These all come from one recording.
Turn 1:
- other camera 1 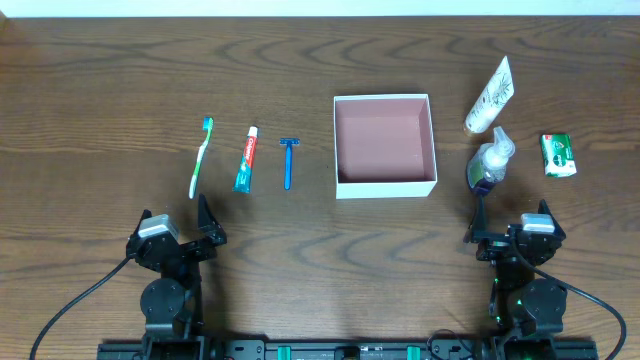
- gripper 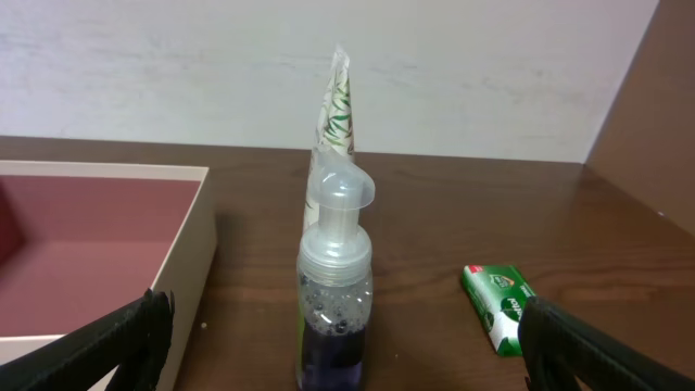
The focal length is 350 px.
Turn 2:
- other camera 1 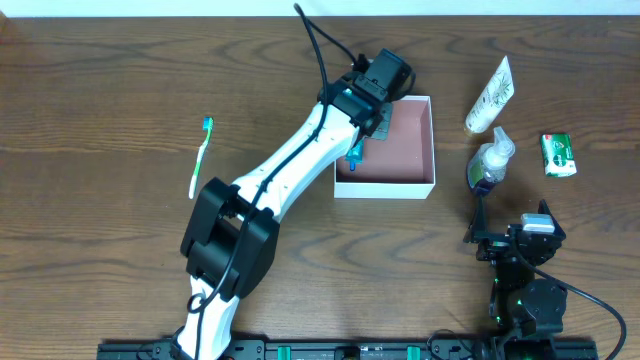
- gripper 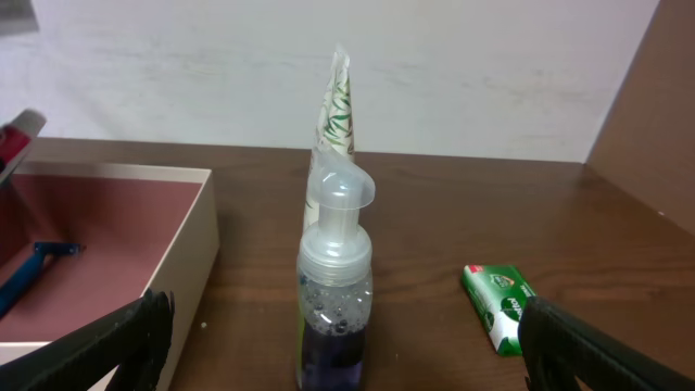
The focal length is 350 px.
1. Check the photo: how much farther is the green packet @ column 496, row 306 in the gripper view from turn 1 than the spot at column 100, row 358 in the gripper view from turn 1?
roughly 23.2 centimeters
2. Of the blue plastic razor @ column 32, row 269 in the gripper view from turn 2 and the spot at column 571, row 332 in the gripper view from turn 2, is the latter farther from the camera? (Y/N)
N
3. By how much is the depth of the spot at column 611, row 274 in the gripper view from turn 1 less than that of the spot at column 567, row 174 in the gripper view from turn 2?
22.5 centimeters
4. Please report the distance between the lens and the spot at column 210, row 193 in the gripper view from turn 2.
roughly 32.9 centimeters
